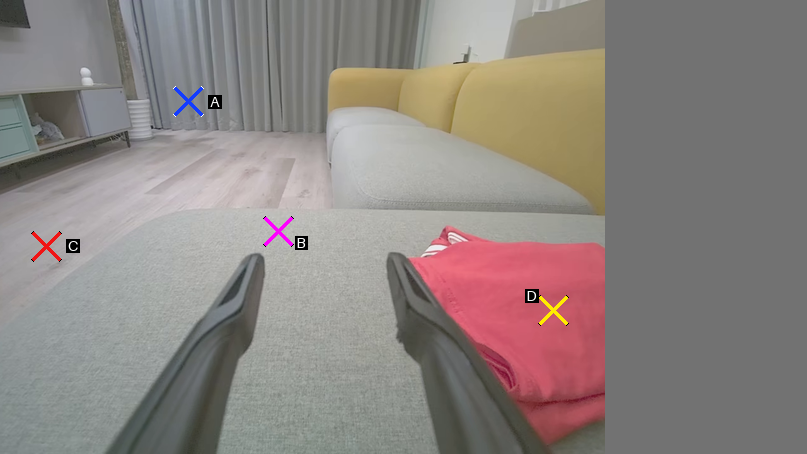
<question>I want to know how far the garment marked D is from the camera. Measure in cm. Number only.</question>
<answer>19.8</answer>
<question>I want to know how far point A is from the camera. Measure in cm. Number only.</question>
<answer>359.0</answer>
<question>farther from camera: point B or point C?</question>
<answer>point C</answer>
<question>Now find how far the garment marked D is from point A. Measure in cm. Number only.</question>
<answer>397.1</answer>
